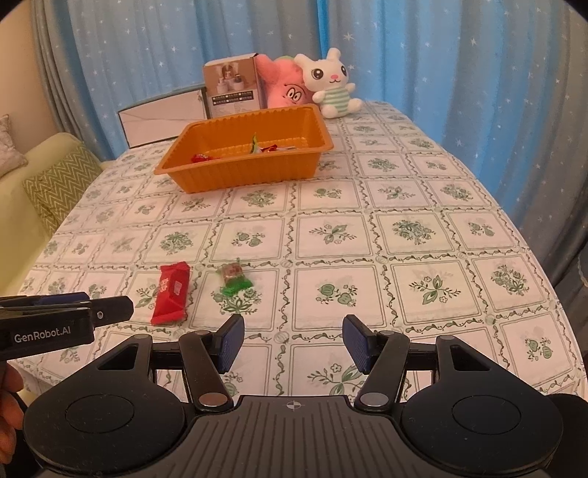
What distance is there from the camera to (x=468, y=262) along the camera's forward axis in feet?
0.86

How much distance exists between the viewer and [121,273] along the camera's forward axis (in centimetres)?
30.9

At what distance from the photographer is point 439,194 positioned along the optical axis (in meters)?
0.36

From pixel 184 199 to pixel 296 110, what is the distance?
0.902 feet

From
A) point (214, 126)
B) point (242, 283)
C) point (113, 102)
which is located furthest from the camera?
point (113, 102)

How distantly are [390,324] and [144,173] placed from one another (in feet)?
1.81

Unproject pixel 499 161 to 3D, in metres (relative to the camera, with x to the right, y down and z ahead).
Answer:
(0.780, -0.350, 0.776)

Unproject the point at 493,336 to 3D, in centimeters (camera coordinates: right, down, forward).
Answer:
(18.6, 7.6, 19.7)

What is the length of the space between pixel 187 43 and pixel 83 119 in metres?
0.81

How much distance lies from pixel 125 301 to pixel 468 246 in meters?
0.35

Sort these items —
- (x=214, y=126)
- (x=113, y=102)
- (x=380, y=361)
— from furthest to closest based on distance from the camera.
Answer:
(x=113, y=102), (x=214, y=126), (x=380, y=361)

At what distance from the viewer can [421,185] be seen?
38.0 centimetres

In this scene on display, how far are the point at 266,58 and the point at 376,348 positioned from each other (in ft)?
2.31

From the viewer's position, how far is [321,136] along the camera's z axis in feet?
1.26

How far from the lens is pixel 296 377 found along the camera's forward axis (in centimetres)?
20.4

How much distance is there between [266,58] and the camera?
55.6 centimetres

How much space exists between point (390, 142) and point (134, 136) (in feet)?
2.21

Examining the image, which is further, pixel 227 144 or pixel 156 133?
pixel 156 133

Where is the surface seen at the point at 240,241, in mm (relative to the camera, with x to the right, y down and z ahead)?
(-63, -16, 328)

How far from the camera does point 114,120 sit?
1.06m

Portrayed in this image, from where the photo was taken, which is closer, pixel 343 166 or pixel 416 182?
pixel 416 182

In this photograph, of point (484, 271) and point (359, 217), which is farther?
point (359, 217)

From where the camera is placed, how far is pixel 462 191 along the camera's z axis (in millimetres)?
361
